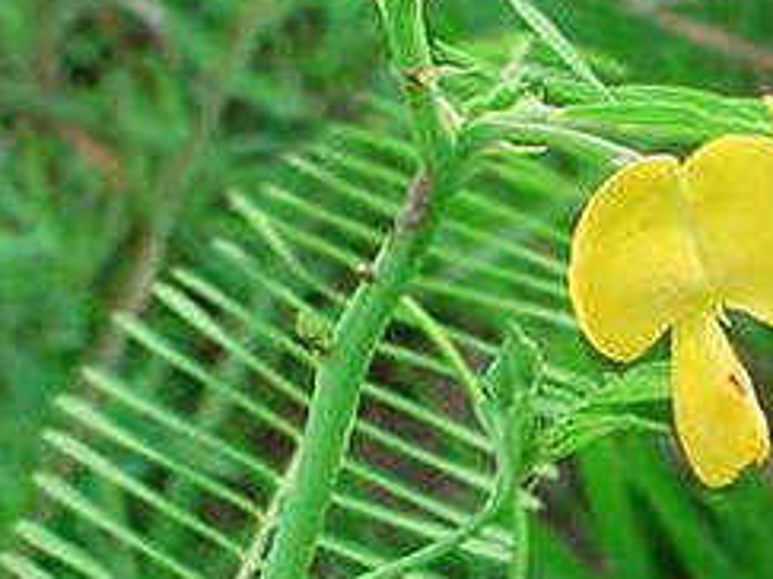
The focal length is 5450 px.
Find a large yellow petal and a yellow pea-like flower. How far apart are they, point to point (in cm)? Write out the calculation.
Large yellow petal: at (634, 259), depth: about 26.8 cm
Yellow pea-like flower: at (704, 275), depth: about 26.9 cm
Offset in the image plane: about 0.4 cm
Depth offset = 26.9 - 26.8 = 0.1 cm
Distance = sqrt(offset in the image plane^2 + depth offset^2) = sqrt(0.4^2 + 0.1^2) = 0.4 cm
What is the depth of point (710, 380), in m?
0.267
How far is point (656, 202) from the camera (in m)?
0.270
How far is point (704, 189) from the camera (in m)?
0.269
